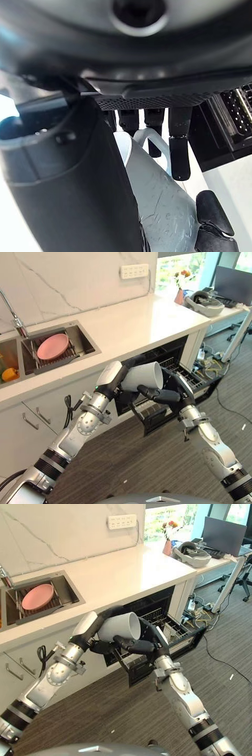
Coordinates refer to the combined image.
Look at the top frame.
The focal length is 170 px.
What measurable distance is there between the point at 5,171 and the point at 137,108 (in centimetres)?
6.0

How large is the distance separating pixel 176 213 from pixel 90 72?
10.9 cm

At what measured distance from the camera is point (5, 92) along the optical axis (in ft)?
0.169

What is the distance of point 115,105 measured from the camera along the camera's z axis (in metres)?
0.082

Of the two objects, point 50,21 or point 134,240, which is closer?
point 50,21

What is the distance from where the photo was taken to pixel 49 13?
0.039m

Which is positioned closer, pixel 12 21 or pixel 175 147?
pixel 12 21

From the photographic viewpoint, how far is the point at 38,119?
52 mm

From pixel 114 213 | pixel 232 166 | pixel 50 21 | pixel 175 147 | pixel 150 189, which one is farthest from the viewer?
pixel 232 166

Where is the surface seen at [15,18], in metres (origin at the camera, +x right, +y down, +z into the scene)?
(-0.024, -0.024, 0.040)

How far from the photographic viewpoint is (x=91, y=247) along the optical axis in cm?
5.9

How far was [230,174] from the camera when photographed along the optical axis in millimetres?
387

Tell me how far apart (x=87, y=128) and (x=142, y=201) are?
0.067 meters

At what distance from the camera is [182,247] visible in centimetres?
11.0

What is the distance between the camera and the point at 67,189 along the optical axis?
0.168 ft

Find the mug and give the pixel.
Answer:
(154, 193)

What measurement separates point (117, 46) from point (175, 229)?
0.389ft

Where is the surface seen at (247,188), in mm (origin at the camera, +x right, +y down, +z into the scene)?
(298, 152, 374)
